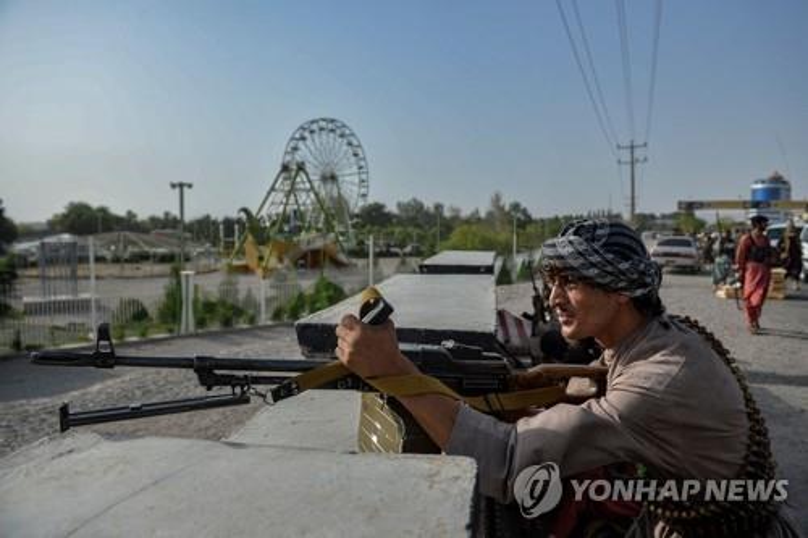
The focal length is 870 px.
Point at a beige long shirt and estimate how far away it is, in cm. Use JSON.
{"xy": [627, 420], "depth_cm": 141.3}
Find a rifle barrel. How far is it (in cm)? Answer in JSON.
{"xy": [173, 361], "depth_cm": 171.6}
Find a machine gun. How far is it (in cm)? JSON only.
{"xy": [322, 375], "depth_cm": 162.6}
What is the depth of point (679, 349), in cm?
147.2
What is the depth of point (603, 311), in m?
1.575
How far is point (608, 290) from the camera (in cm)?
154.5
